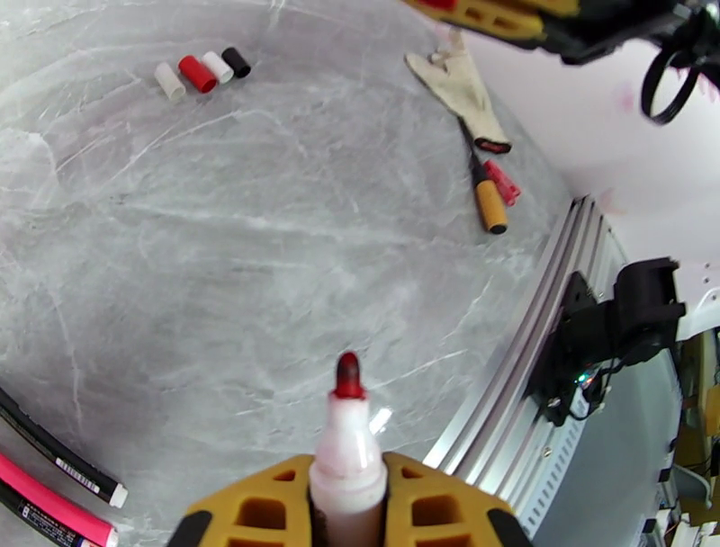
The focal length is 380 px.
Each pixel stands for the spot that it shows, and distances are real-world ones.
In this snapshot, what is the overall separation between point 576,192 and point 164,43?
2.046 feet

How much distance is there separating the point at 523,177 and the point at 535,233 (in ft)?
0.270

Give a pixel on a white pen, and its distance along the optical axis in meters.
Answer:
(347, 450), 0.061 meters

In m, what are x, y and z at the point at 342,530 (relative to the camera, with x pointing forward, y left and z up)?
(0.062, 0.002, -0.048)

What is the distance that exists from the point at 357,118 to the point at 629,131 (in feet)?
1.462

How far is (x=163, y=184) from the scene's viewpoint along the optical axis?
0.737 feet

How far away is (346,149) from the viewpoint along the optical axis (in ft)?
1.003

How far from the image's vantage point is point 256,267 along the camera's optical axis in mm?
239

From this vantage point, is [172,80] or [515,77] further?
[515,77]

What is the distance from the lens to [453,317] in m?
0.302

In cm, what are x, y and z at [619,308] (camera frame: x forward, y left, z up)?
(28.3, -24.9, -2.2)

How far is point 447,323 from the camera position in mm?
297

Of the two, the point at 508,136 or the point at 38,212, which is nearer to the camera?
the point at 38,212

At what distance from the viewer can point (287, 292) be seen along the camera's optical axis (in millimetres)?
244

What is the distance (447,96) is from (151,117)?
328mm

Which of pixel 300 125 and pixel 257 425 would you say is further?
pixel 300 125

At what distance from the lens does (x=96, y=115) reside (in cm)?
21.1

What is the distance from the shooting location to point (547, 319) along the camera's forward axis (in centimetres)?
36.2

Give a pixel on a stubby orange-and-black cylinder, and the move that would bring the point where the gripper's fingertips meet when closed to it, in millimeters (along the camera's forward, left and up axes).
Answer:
(490,206), offset (256, -133, 124)
